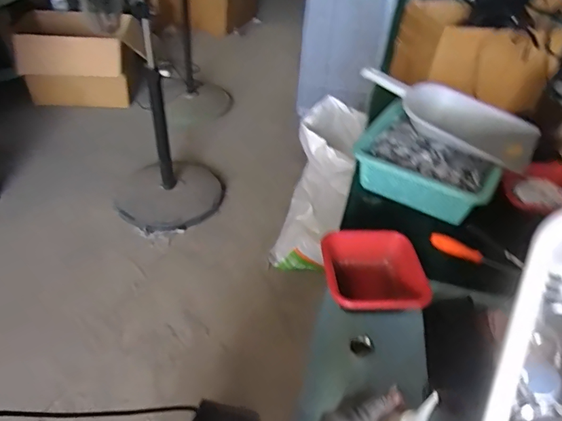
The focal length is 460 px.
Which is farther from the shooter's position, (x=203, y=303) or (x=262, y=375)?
(x=203, y=303)

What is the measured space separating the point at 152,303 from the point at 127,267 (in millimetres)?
163

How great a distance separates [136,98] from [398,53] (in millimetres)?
1597

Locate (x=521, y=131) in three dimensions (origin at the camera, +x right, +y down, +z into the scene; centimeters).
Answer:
(50.5, -16.6, 96.5)

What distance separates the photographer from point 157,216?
1.777 metres

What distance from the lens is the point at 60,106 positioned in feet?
8.108

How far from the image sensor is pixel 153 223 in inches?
69.36

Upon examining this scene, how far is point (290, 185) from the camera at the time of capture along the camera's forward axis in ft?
6.105

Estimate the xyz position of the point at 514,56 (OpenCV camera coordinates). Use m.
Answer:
(0.557, -0.368, 1.093)

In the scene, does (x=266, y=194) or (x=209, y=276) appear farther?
(x=266, y=194)

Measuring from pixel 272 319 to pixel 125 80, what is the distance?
5.234 feet

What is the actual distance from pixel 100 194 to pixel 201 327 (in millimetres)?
713

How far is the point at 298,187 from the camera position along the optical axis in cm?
156.3

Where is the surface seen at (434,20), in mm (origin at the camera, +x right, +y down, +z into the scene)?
(430, -535, 1290)

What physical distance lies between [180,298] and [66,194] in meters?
0.672

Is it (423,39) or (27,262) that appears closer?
(423,39)

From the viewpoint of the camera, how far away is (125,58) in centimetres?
230.2

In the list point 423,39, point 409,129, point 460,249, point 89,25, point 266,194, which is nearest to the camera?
point 460,249

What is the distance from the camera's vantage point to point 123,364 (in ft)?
4.476

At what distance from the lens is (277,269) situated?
5.414 ft

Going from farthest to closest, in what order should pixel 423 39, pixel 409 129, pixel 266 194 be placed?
pixel 266 194 > pixel 423 39 > pixel 409 129

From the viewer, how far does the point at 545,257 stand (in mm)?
399

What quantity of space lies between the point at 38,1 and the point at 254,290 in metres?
1.761
